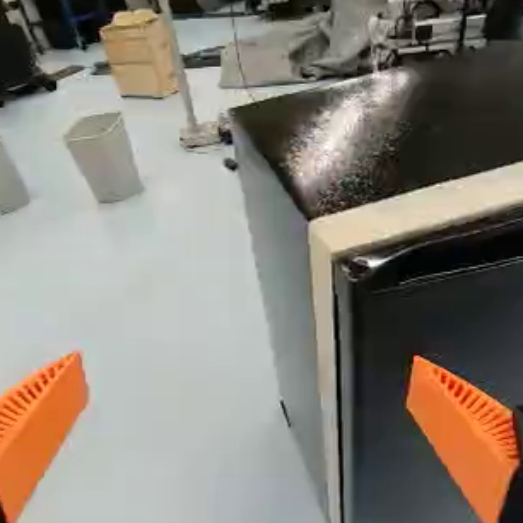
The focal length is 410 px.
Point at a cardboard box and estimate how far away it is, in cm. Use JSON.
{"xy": [135, 40], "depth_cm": 314.6}
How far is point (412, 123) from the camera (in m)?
0.468
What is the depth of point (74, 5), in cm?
546.0
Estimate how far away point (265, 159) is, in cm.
45.5
